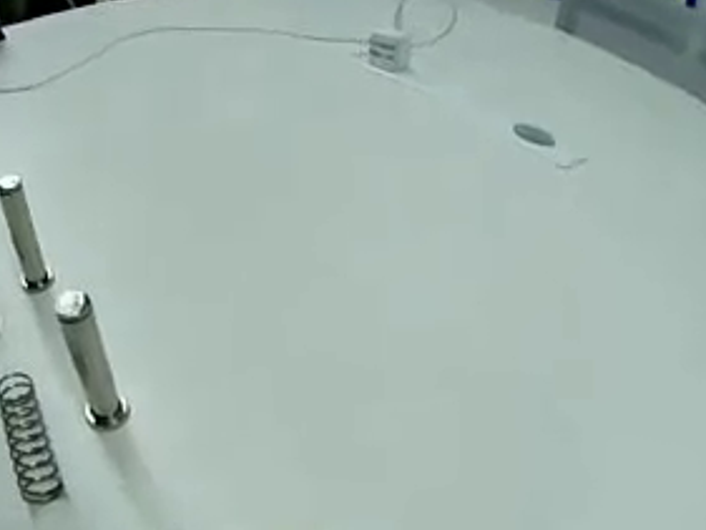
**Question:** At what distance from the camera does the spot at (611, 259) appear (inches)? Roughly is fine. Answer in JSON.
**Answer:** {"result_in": 12}

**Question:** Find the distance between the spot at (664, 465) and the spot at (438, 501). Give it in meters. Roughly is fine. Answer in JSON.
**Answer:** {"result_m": 0.11}

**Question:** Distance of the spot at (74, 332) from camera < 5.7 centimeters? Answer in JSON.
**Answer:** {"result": false}

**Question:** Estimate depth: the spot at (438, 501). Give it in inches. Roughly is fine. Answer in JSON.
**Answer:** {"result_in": 7}

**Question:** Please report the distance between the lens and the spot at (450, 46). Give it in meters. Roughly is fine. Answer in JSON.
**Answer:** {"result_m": 0.63}

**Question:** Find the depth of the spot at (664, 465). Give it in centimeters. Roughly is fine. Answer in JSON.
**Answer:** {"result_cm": 19}

